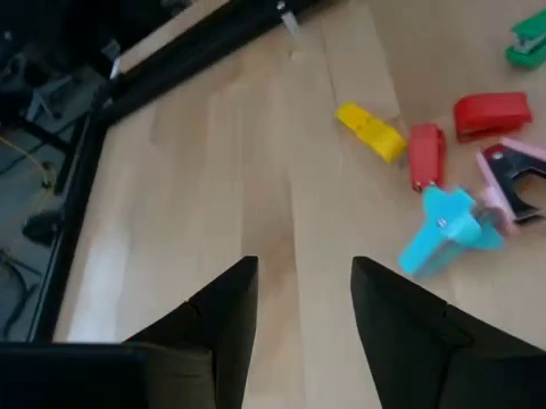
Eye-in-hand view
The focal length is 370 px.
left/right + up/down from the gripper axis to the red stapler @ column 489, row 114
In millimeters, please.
It's 115 mm right and 35 mm up in the gripper's frame.
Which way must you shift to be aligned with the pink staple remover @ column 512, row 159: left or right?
Hmm, right.
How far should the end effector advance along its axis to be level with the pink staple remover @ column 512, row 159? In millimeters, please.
About 99 mm along the axis.
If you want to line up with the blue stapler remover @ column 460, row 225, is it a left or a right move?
For the blue stapler remover @ column 460, row 225, it's right.
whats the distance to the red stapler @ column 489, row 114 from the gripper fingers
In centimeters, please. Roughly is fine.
17 cm, roughly.
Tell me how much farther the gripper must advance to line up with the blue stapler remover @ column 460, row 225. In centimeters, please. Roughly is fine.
About 6 cm, forward only.
